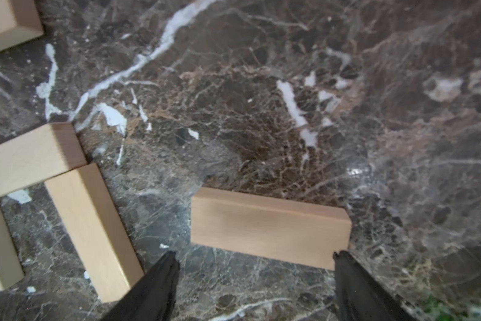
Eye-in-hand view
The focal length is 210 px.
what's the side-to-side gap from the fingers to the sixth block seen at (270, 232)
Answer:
0.8 centimeters right
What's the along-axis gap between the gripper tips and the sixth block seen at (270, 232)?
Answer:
around 2.1 centimeters
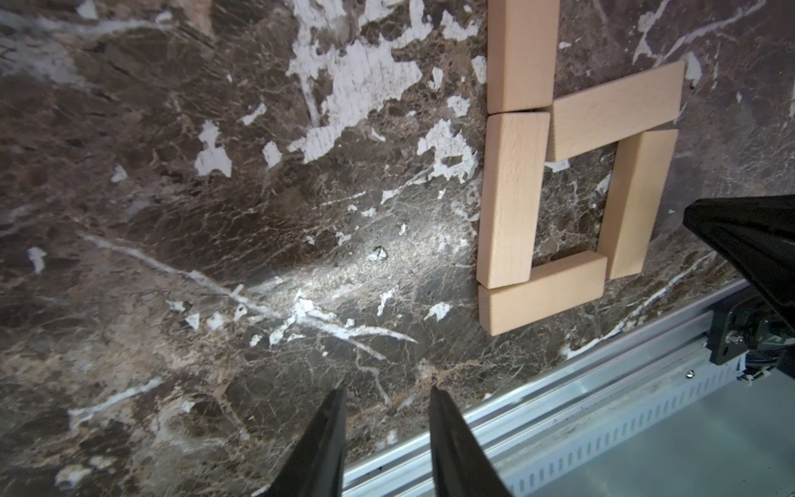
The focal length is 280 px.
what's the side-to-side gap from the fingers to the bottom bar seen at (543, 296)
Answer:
10.0 centimeters right
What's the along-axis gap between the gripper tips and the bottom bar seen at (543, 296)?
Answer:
around 8.7 centimeters
